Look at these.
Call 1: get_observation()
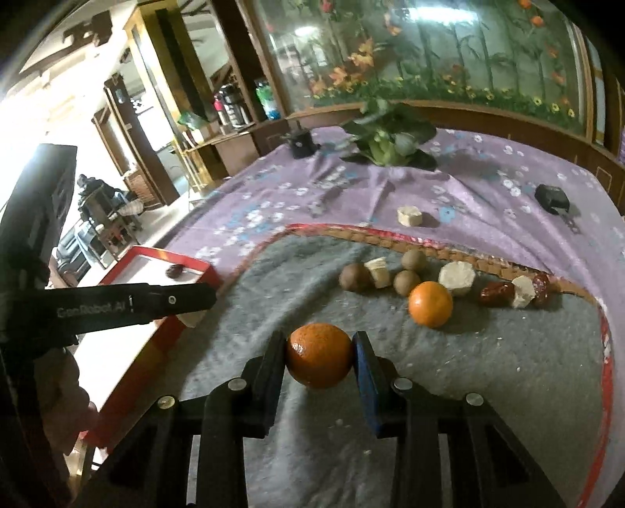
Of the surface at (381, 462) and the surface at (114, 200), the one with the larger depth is the surface at (114, 200).
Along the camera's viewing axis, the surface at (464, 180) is 0.282 meters out.
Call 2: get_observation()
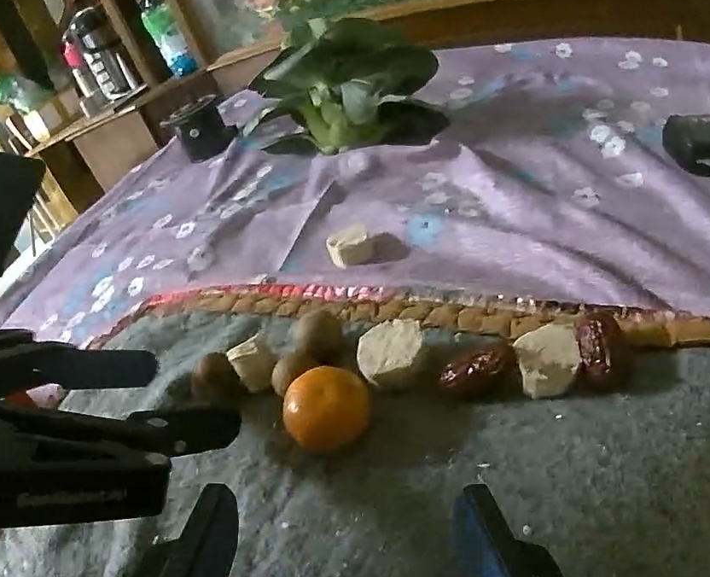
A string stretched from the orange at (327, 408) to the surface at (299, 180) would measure 0.272 meters.
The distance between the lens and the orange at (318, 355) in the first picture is 0.105 meters.
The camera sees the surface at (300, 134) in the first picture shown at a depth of 0.458 meters.
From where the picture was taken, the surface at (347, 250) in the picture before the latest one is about 0.235 meters away.
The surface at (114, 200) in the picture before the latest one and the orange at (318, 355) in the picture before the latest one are 3.409 meters apart.
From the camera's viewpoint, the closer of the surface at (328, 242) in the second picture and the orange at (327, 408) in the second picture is the orange at (327, 408) in the second picture.
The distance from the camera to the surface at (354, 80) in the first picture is 0.935 meters.
